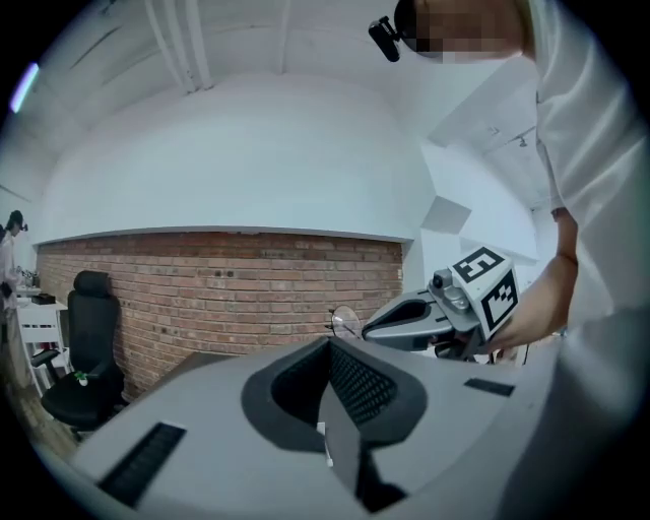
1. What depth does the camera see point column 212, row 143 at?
Roughly 667 mm
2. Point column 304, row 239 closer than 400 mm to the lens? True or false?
False
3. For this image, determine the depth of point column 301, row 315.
Roughly 807 mm
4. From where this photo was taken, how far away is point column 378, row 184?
Roughly 859 mm
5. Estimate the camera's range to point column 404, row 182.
Roughly 901 mm
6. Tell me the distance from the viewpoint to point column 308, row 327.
Roughly 807 mm
